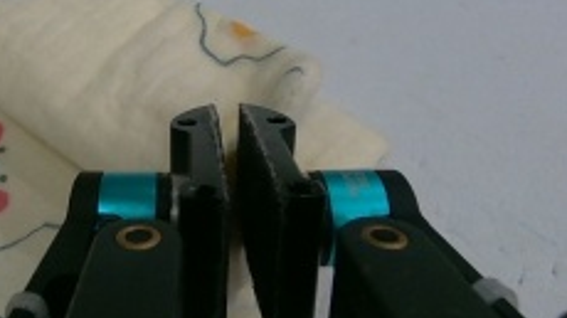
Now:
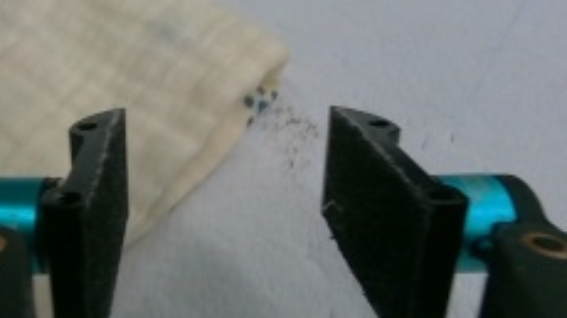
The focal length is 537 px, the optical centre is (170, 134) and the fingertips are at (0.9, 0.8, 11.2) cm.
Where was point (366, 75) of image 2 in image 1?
[450, 184]
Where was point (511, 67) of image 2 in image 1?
out of view
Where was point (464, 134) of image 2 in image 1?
out of view
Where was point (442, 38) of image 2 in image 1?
[536, 135]
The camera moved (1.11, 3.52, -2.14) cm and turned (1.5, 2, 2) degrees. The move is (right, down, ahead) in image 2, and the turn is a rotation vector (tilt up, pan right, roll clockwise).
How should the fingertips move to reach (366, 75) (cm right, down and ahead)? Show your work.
Match in image 1: (450, 184)
Lens distortion: small
Corrected for the turn = (450, 184) rotated by (-1.5, -2, -2) degrees = (429, 188)
Shift in y = 188 - 75 = 113 px
Pixels from centre = 188 - 134 = 54 px
Depth = (focal length · move down - pixels from centre · move ahead) / shift = (537 · 3.52 - 54 · (-2.14)) / 113 = (1890.24 - (-115.56)) / 113 = 2005.8 / 113 = 17.8 cm
Right of the camera = (x - centre x) · depth / focal length = (366 - 170) · 17.8 / 537 = 6.5 cm
Down from the camera = (y - centre y) · depth / focal length = (75 - 134) · 17.8 / 537 = -2.0 cm
From the fingertips = (right, down, depth) - fingertips = (6.5, -2.0, 17.8) - (0.9, 0.8, 11.2) = (5.6, -2.8, 6.6) cm
Between the fingers? no
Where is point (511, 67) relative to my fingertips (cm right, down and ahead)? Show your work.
Match in image 1: out of view, so can't triangulate
Depth ≈ 18.4 cm
Right of the camera = (x - centre x) · depth / focal length = (511 - 170) · 18.4 / 537 = 11.7 cm
Down from the camera = (y - centre y) · depth / focal length = (67 - 134) · 18.4 / 537 = -2.3 cm
From the fingertips = (right, down, depth) - fingertips = (11.7, -2.3, 18.4) - (0.9, 0.8, 11.2) = (10.8, -3.1, 7.2) cm
Between the fingers? no
